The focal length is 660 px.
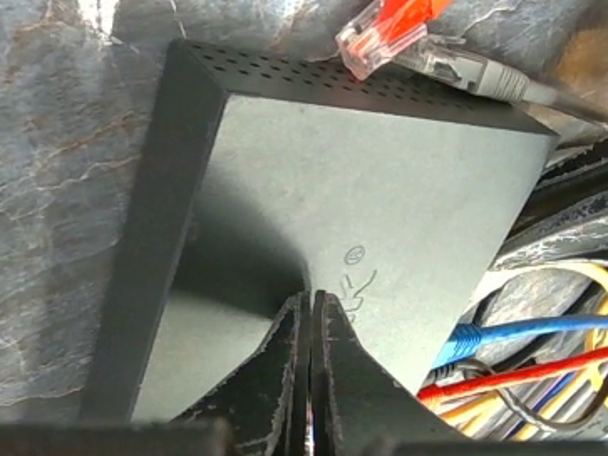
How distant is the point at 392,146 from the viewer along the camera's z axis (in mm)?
134

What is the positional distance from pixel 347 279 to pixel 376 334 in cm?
3.0

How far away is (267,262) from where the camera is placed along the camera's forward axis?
0.444 feet

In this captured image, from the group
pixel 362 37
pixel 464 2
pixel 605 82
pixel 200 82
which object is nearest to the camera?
pixel 200 82

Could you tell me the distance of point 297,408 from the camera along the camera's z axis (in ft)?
0.28

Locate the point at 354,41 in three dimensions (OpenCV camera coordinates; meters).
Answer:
(0.011, -0.039, 0.138)

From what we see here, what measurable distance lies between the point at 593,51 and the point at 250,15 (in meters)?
0.13

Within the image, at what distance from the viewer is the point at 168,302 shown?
12.8 centimetres

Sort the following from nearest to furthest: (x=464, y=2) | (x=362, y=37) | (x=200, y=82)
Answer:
(x=200, y=82) → (x=362, y=37) → (x=464, y=2)

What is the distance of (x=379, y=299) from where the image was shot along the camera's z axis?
6.57 inches

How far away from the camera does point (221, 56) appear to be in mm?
124

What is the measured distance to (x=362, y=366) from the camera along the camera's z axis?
10.3 centimetres

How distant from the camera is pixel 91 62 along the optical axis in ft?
0.39

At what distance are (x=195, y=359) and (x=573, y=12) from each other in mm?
144

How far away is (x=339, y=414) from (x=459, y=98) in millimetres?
100

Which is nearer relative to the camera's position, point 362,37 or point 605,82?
point 362,37

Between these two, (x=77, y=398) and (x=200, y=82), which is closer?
(x=200, y=82)

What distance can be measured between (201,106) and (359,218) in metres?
0.05

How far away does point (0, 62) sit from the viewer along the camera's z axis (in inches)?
4.36

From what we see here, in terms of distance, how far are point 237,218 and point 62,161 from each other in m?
0.04

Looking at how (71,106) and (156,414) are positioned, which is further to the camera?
(156,414)

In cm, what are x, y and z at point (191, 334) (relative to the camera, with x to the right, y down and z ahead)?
(-2.3, 2.2, 13.6)

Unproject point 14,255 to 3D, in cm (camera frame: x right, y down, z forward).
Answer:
(-5.9, 0.6, 13.5)
